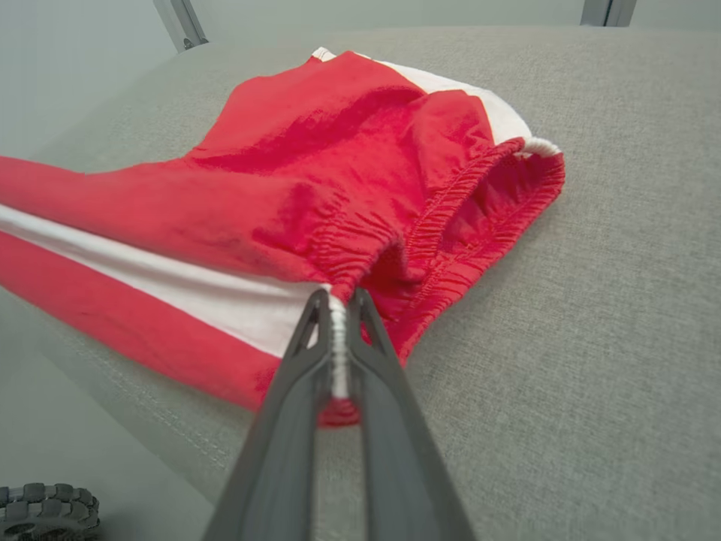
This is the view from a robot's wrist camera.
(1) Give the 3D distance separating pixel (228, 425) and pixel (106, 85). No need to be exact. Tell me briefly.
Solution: ~97 centimetres
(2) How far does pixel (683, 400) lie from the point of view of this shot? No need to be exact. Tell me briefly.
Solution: About 15 centimetres from the camera.
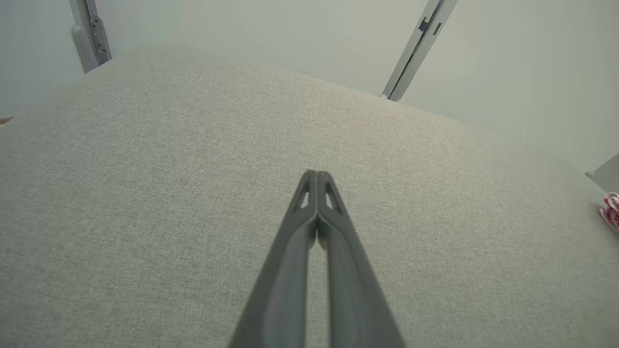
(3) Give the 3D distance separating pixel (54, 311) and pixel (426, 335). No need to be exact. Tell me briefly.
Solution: ~27 centimetres
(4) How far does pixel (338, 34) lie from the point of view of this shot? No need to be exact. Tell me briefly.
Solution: About 73 centimetres from the camera.
